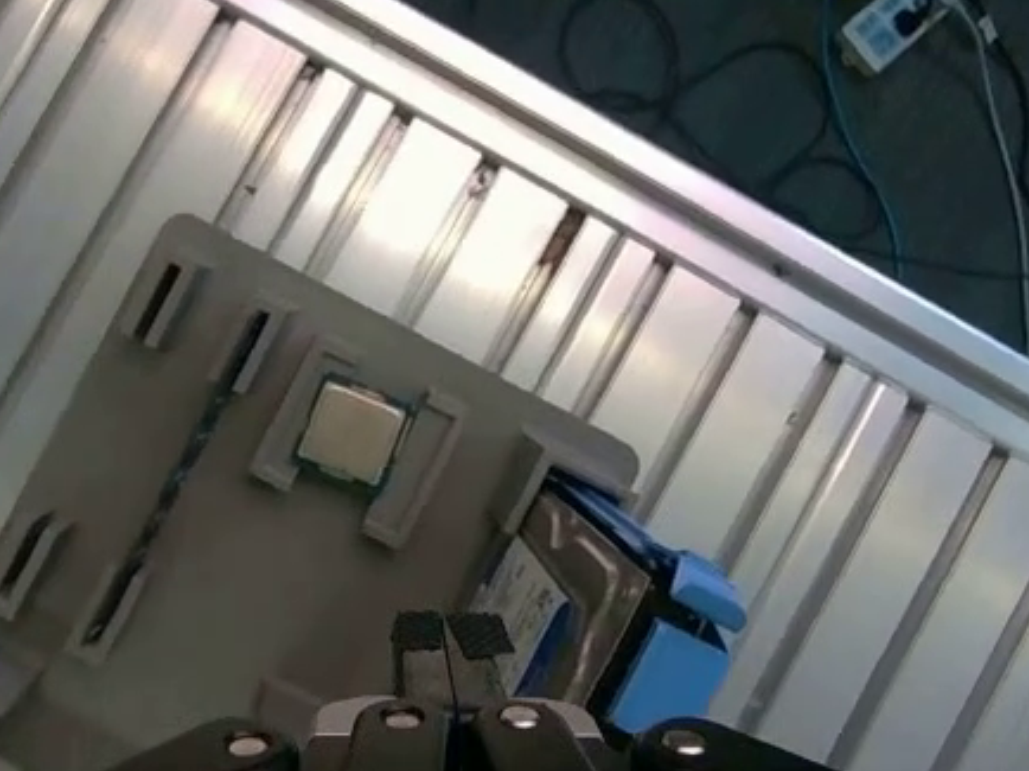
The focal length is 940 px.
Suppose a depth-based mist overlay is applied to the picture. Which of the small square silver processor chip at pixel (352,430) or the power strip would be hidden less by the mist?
the small square silver processor chip
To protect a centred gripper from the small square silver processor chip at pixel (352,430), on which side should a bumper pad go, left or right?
left
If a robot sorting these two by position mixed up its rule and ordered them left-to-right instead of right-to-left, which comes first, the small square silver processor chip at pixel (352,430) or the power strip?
the small square silver processor chip
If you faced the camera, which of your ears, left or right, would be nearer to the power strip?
left
